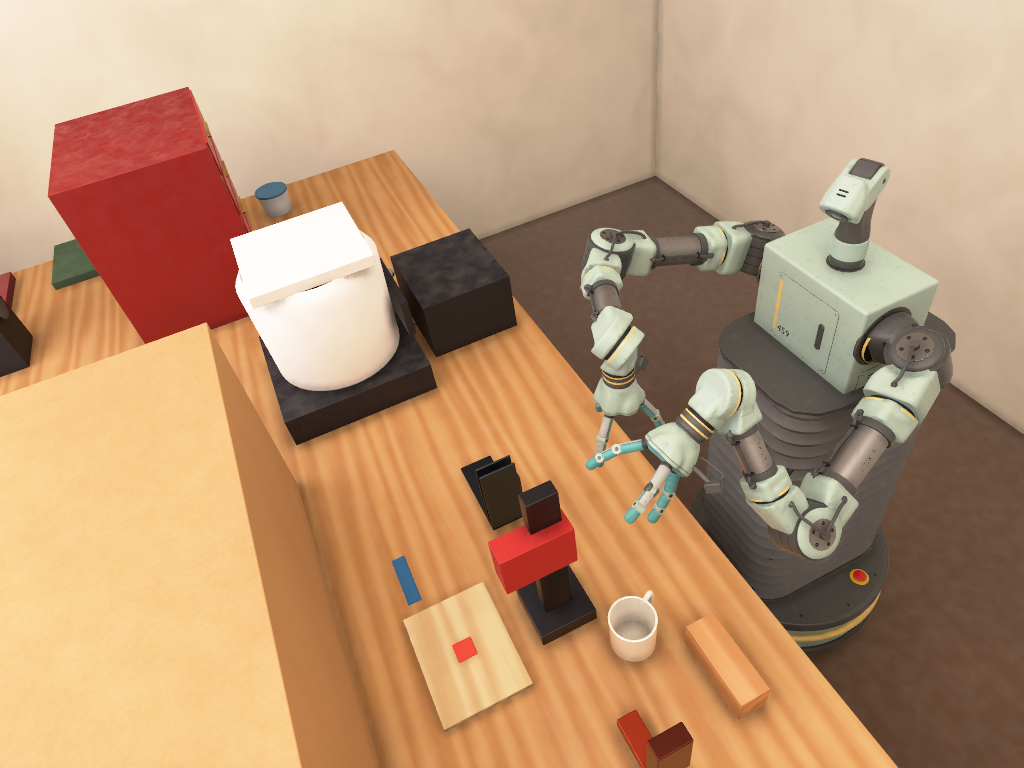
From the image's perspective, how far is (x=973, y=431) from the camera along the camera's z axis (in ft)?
8.121

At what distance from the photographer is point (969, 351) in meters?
2.512

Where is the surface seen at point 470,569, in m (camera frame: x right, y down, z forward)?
(-0.089, 0.398, 1.494)

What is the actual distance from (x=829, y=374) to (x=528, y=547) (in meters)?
0.703

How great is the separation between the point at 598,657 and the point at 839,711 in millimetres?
422

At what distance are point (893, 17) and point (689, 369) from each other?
138.8 cm

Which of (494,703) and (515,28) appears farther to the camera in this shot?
(515,28)

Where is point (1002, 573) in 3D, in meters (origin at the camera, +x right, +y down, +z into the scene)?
(1.477, 0.570, 2.095)

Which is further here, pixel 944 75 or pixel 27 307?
pixel 27 307

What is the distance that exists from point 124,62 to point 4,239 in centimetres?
88.4

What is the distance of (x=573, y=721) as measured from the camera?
49.09 inches

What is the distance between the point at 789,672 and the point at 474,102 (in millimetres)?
2845

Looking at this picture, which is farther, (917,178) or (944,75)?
(917,178)

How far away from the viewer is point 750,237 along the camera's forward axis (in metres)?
1.471

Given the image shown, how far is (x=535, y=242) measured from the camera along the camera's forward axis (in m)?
3.695

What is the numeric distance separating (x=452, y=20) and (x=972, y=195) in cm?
215.3

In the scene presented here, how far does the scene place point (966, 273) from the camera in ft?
7.877

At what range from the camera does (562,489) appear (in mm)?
1613

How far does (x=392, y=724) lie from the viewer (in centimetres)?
128.4

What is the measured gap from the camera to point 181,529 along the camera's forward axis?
1008 mm

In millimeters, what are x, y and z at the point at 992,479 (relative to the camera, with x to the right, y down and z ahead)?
(1607, 319, 2328)

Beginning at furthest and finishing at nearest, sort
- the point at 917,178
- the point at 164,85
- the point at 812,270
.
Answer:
1. the point at 164,85
2. the point at 917,178
3. the point at 812,270

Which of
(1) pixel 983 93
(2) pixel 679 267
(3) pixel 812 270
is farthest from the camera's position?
(2) pixel 679 267
